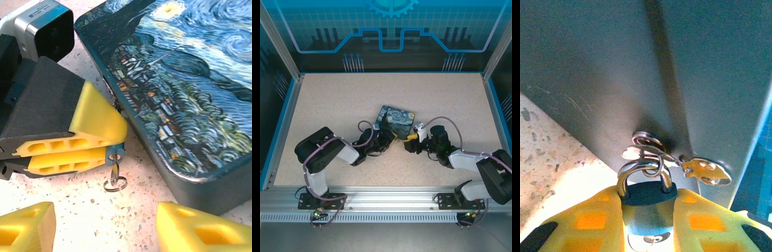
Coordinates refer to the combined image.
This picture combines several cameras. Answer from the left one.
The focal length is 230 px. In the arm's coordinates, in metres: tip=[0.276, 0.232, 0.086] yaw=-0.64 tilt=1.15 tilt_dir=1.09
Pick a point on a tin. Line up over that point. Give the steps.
Tin: at (196, 77)
Spot straight below the gripper: (144, 249)
Offset right in the picture ≈ 0.050 m
Offset up in the picture ≈ 0.063 m
Picture right, in the arm's axes = (cos(yaw), sin(yaw)) = (cos(-0.64), sin(-0.64)) = (0.802, -0.597)
Picture up, in the arm's axes = (-sin(yaw), cos(yaw)) = (0.597, 0.802)
Move = offset right × picture right + offset up × picture up = 0.050 × (0.802, -0.597) + 0.063 × (0.597, 0.802) = (0.078, 0.021) m
New position = tip + move = (0.276, 0.232) + (0.078, 0.021) = (0.354, 0.253) m
Distance to move = √(0.078² + 0.021²) = 0.081 m
Already lined up (within 0.02 m)? 0.081 ≥ 0.02, so no
